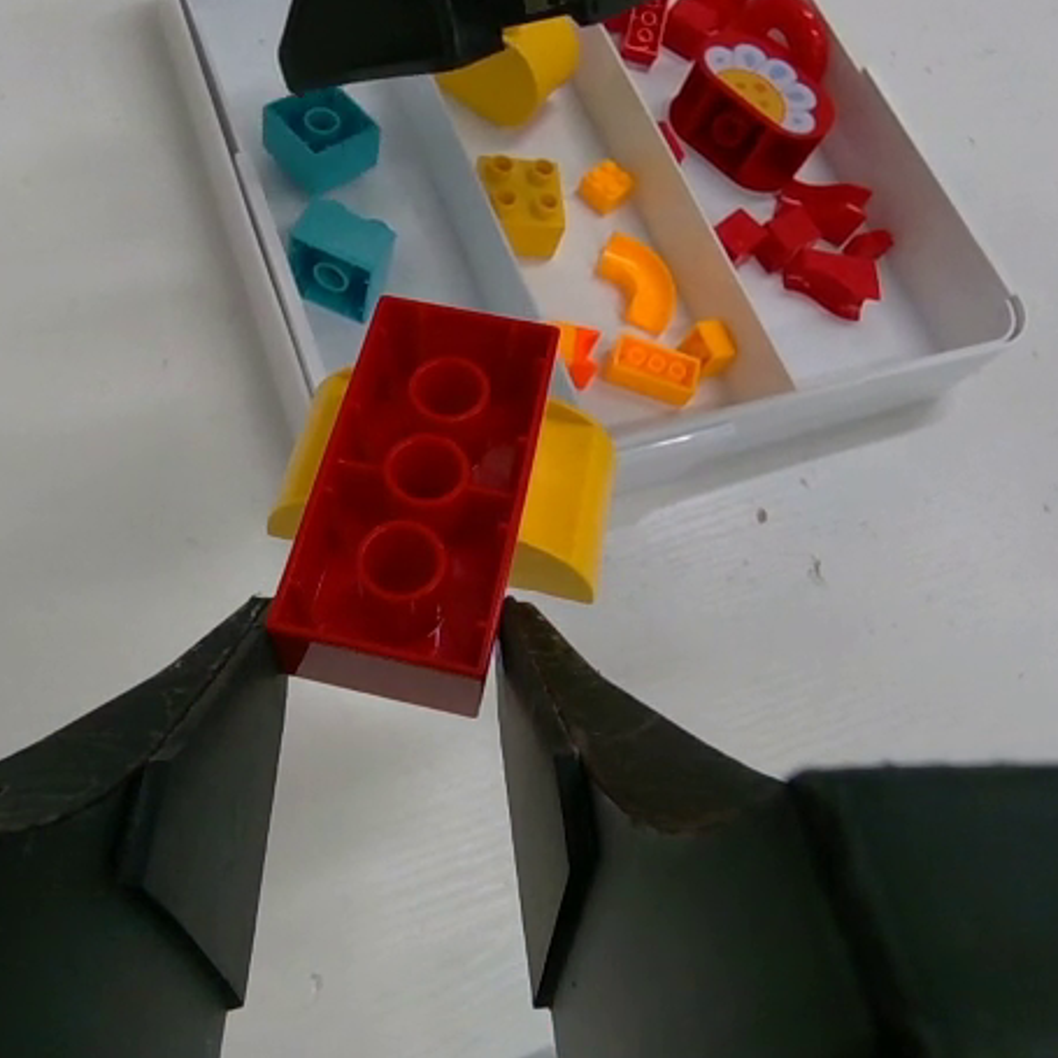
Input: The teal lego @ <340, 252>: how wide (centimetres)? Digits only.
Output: 3.4
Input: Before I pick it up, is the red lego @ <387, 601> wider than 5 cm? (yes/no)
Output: No
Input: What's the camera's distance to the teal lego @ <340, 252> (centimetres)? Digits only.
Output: 30.0
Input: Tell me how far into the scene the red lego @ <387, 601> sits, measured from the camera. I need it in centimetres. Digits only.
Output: 12.8
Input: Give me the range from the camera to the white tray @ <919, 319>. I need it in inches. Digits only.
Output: 14.7
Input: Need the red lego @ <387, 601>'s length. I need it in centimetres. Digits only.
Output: 6.5
